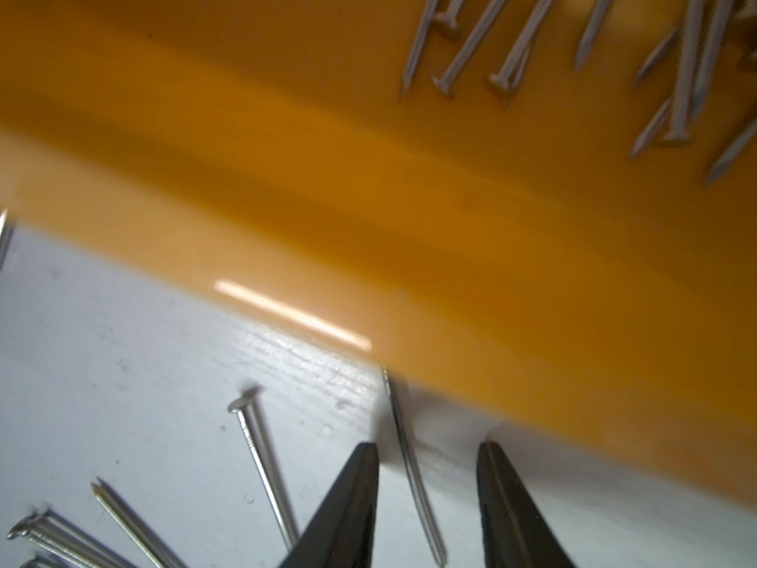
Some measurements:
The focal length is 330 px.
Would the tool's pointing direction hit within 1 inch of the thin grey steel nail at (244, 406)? No.
